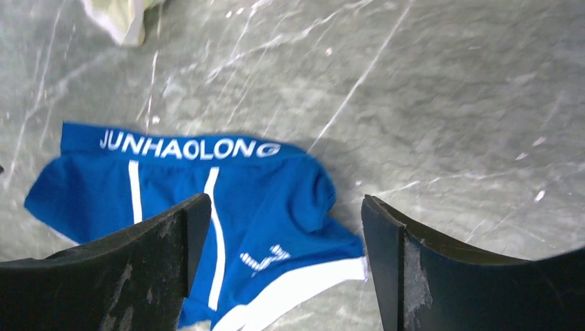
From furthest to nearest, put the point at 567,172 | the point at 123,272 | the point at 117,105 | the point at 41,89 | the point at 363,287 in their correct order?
the point at 41,89
the point at 117,105
the point at 363,287
the point at 567,172
the point at 123,272

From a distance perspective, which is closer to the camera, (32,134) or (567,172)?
(567,172)

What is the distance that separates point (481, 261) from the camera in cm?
6.3

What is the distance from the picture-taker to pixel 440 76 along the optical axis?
21.9 cm

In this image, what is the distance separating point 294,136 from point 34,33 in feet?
1.00

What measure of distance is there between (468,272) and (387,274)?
0.05m

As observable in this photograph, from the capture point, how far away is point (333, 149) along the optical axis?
24.9cm

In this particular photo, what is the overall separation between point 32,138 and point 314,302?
14.31 inches

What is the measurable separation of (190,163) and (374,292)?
0.20m

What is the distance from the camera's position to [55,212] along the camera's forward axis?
12.14 inches

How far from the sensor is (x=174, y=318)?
113mm

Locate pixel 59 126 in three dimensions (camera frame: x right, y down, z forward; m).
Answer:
(-0.263, -0.041, 0.327)

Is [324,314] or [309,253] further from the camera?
[324,314]

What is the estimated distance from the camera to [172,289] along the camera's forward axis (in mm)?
112

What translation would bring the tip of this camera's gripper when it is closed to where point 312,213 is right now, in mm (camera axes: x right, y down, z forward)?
(16, 17, 70)

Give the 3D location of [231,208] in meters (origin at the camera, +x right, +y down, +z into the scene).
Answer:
(-0.058, 0.039, 0.260)

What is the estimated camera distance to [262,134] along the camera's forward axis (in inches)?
10.38

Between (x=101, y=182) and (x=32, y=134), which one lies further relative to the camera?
(x=32, y=134)

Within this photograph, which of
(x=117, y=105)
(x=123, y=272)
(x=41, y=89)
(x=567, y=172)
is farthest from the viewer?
(x=41, y=89)

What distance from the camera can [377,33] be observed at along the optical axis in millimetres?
226

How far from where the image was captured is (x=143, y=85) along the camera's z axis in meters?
0.29

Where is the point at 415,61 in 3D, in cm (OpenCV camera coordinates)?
(8.8, -7.7, 22.2)

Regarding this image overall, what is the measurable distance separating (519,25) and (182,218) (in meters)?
0.24

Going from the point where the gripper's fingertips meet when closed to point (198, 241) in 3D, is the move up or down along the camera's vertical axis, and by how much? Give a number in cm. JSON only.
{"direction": "down", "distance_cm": 1.8}

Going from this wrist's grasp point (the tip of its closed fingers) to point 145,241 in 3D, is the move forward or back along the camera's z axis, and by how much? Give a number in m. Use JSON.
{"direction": "back", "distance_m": 0.058}

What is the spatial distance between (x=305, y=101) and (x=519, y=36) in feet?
0.51

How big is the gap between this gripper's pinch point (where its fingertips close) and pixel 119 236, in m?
0.07
